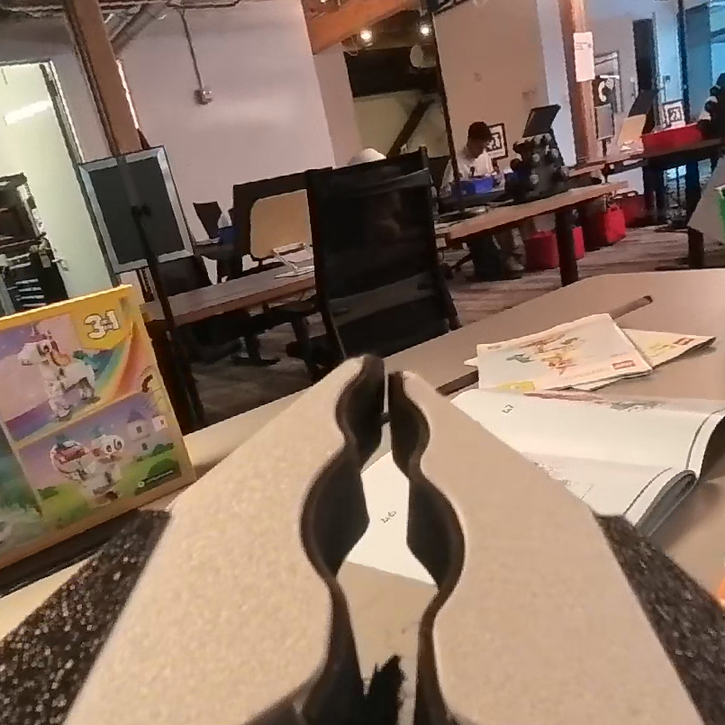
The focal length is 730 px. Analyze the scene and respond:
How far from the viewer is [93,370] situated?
470 mm

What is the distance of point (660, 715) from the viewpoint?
0.07 m

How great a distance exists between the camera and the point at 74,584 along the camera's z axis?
83 millimetres

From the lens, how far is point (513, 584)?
8.2 cm

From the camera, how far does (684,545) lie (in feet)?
0.98

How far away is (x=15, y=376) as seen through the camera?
0.44m
